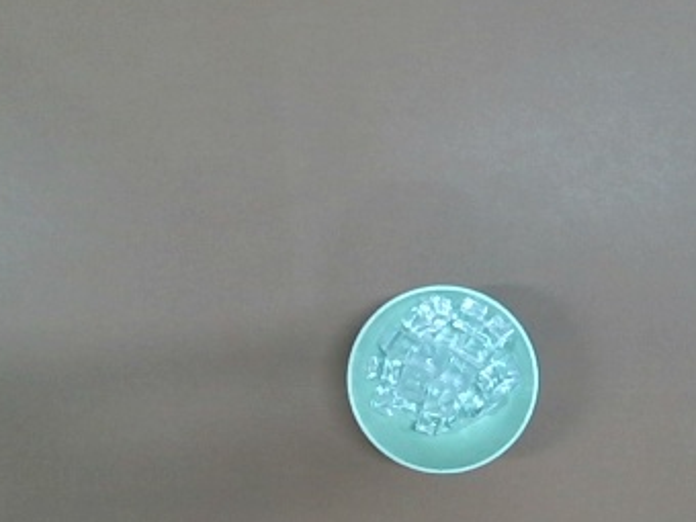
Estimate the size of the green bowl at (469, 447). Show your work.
Real size: about 13.5 cm
Opposite edges: (346, 378), (537, 378)
Size in the image = 537 - 346 = 191 px
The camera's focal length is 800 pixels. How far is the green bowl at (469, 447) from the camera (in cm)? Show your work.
Distance = focal length * real size / size in the image = 800 * 13.5 / 191 = 56.5 cm
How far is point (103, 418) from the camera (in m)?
0.616
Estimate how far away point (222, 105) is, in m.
0.583
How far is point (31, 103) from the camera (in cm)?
58.4
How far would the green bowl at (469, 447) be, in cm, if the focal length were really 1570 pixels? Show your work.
Distance = focal length * real size / size in the image = 1570 * 13.5 / 191 = 111.0 cm
